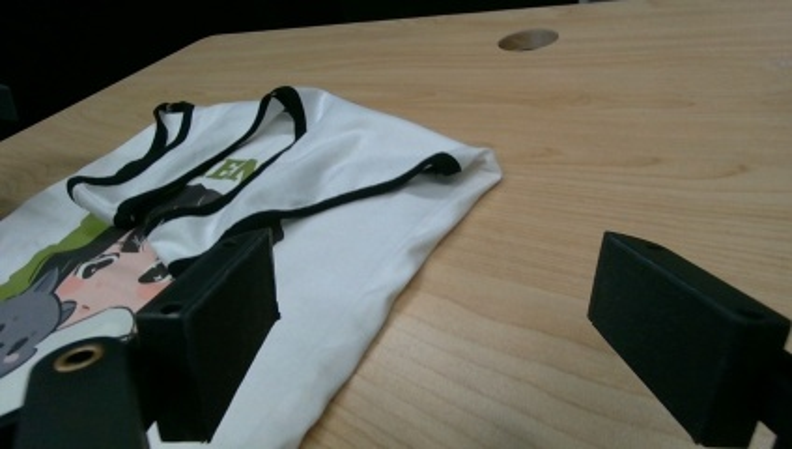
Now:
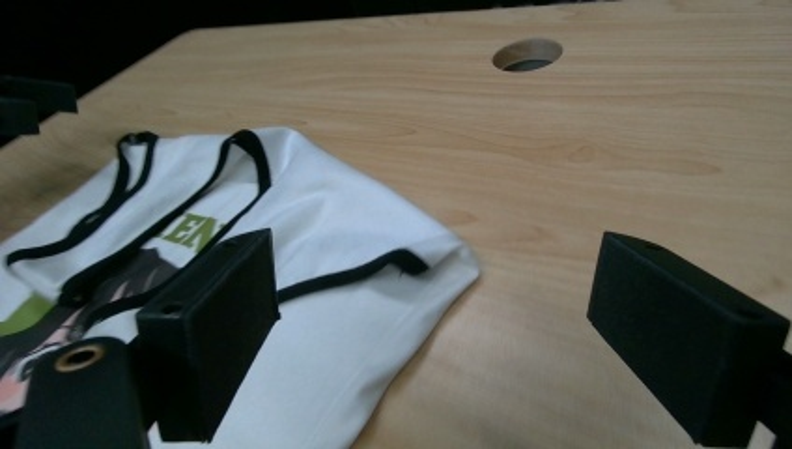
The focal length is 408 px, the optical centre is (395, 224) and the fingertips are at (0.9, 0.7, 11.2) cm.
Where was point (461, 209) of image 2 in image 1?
[481, 141]
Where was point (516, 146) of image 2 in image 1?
[524, 98]
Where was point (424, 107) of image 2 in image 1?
[441, 77]
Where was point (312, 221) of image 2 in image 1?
[350, 151]
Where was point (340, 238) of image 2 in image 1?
[377, 162]
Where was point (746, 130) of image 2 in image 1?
[714, 78]
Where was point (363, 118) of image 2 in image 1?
[385, 87]
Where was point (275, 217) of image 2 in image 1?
[314, 150]
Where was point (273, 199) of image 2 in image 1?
[311, 138]
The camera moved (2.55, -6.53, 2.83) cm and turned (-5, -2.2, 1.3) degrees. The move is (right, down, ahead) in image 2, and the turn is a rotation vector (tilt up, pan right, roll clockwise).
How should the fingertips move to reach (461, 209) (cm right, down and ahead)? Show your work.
In image 1: (481, 141)
Lens distortion: small
With the camera's turn undone = (481, 141) rotated by (5, 2.2, -1.3) degrees = (497, 100)
Shift in y = 100 - 209 = -109 px
Pixels from centre = 100 - 224 = -124 px
Depth = (focal length * move down - pixels from centre * move ahead) / shift = (408 * (-6.53) - (-124) * 2.83) / (-109) = (-2664.24 - (-350.92)) / (-109) = -2313.32 / (-109) = 21.2 cm
Right of the camera = (x - centre x) * depth / focal length = (461 - 395) * 21.2 / 408 = 3.4 cm
Down from the camera = (y - centre y) * depth / focal length = (209 - 224) * 21.2 / 408 = -0.8 cm
Offset = (right, down, depth) - fingertips = (3.4, -0.8, 21.2) - (0.9, 0.7, 11.2) = (2.5, -1.5, 10.0) cm
If I closed now, would that point be between the fingertips? no
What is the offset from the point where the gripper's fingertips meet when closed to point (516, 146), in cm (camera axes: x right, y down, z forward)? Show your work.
In image 1: (524, 98)
Lens distortion: small
With the camera's turn undone = (524, 98) rotated by (5, 2.2, -1.3) degrees = (542, 53)
Shift in y = 53 - 146 = -93 px
Pixels from centre = 53 - 224 = -171 px
Depth = (focal length * move down - pixels from centre * move ahead) / shift = (408 * (-6.53) - (-171) * 2.83) / (-93) = (-2664.24 - (-483.93)) / (-93) = -2180.31 / (-93) = 23.4 cm
Right of the camera = (x - centre x) * depth / focal length = (516 - 395) * 23.4 / 408 = 6.9 cm
Down from the camera = (y - centre y) * depth / focal length = (146 - 224) * 23.4 / 408 = -4.5 cm
Offset = (right, down, depth) - fingertips = (6.9, -4.5, 23.4) - (0.9, 0.7, 11.2) = (6.0, -5.2, 12.2) cm
If I closed now, would that point be between the fingertips? no
